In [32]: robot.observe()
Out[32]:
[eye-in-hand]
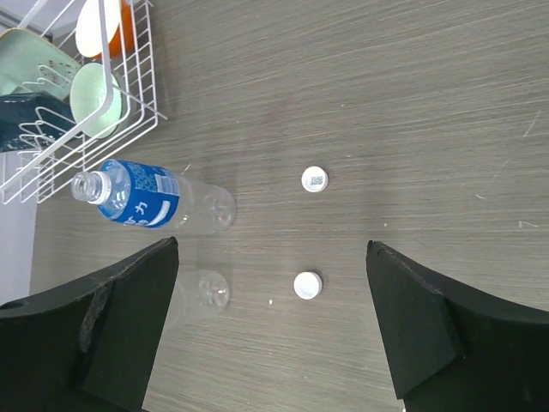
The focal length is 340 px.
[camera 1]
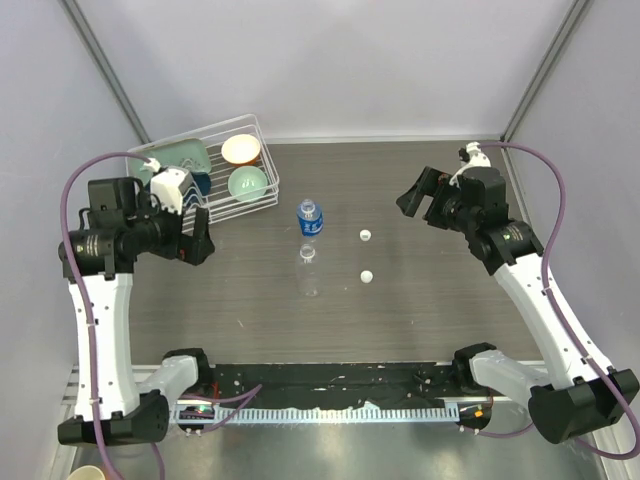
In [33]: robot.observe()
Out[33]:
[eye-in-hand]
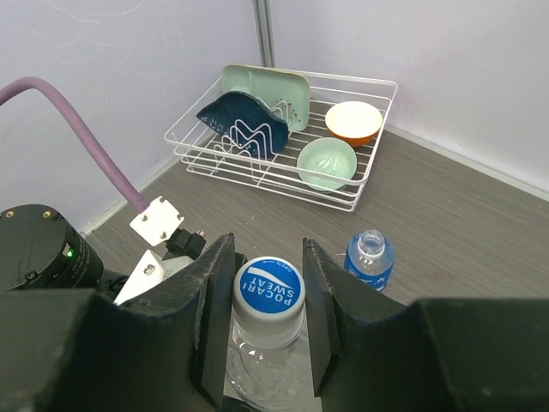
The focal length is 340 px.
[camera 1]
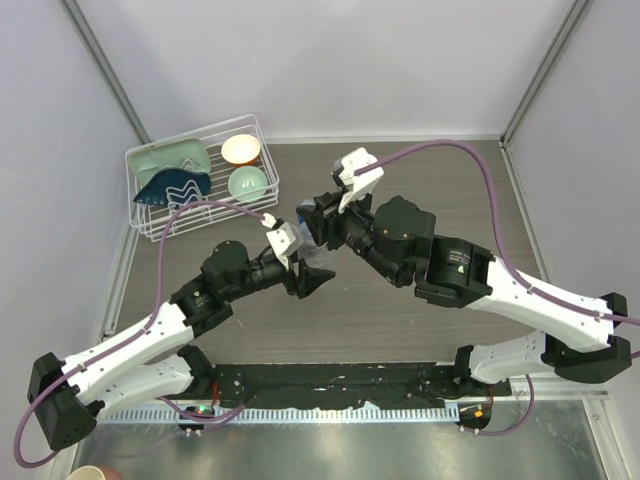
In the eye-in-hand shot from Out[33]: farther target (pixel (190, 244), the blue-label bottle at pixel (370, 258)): the blue-label bottle at pixel (370, 258)
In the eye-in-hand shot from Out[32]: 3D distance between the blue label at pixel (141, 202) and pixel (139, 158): 272 millimeters
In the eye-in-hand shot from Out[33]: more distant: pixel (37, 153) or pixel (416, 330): pixel (37, 153)
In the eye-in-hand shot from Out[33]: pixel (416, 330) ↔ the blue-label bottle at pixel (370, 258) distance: 367 millimeters
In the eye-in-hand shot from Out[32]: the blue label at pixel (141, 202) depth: 330 millimeters
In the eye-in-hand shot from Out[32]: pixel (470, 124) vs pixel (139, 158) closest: pixel (470, 124)
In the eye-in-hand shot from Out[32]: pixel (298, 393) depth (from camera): 400 millimeters
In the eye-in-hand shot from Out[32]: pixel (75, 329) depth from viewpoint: 74 millimeters
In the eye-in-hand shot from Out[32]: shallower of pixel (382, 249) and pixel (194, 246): pixel (382, 249)
